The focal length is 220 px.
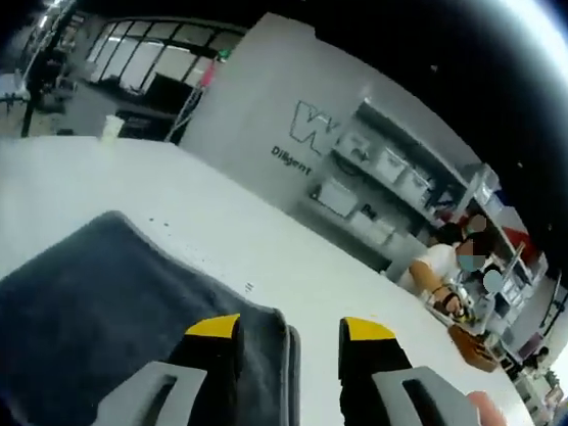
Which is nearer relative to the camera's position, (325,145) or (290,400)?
(290,400)

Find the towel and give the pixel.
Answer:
(99, 302)

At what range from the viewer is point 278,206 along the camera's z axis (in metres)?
2.69

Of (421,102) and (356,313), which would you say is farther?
(421,102)

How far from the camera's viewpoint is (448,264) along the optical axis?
1033mm

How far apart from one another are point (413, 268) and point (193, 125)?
2.75 m

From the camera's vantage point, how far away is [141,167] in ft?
1.75

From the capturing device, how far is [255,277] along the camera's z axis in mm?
413

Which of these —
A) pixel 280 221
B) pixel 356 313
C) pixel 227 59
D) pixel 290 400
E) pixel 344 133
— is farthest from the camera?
pixel 227 59

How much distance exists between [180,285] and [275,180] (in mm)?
2426

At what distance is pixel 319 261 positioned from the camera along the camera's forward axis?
0.68m

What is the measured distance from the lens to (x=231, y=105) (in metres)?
2.36

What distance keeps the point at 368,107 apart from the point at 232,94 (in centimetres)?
159.0

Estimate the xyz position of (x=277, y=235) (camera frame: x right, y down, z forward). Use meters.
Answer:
(-0.021, 0.071, 0.680)

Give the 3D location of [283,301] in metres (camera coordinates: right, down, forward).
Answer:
(-0.001, 0.169, 0.388)

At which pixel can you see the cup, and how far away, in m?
(112, 127), 0.489 m

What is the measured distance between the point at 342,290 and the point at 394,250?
79.52 inches

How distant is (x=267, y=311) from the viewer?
28.8cm

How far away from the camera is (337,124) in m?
2.40
